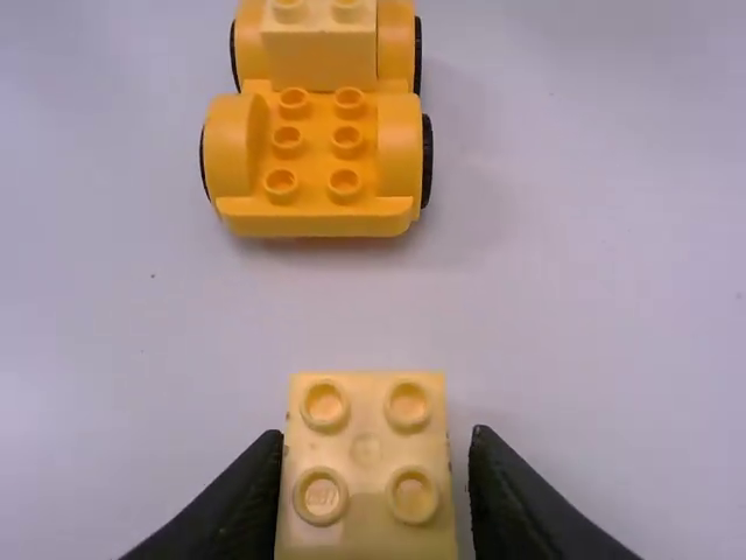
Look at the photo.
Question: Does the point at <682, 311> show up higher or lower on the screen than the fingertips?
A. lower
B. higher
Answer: B

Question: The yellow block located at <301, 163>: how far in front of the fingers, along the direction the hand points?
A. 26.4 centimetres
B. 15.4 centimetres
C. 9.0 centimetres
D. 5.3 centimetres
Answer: D

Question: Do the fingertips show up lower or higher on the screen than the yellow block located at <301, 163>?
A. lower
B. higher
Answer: A

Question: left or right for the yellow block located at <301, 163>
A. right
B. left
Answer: B

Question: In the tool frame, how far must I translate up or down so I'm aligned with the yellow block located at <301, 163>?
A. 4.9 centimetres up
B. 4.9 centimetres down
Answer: A

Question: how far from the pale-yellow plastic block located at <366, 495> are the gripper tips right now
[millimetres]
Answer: 13 millimetres

